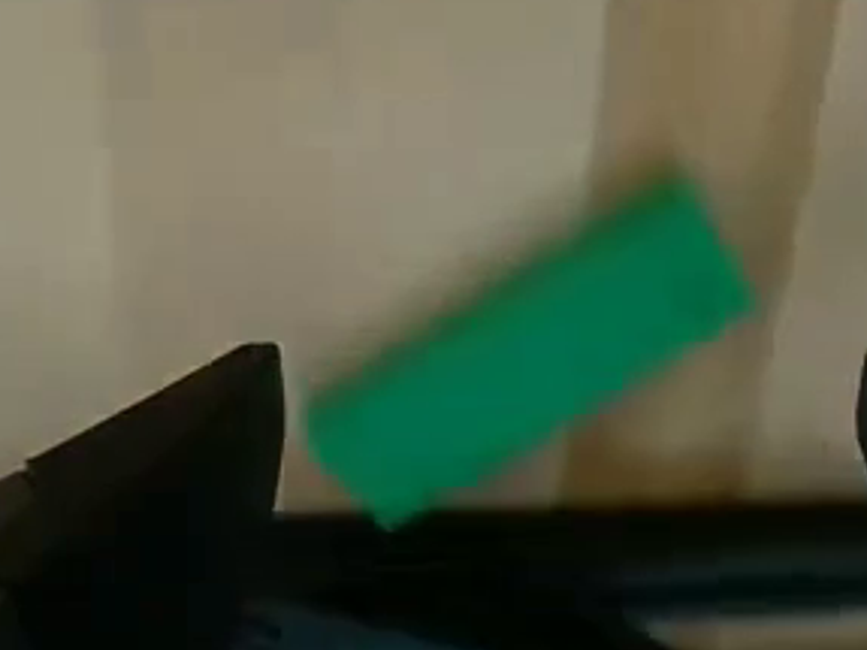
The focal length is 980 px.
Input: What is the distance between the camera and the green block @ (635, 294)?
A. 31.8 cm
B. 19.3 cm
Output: B
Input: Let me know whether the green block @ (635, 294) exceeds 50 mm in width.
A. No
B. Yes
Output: A
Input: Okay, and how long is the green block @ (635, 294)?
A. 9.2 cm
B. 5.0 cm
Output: A
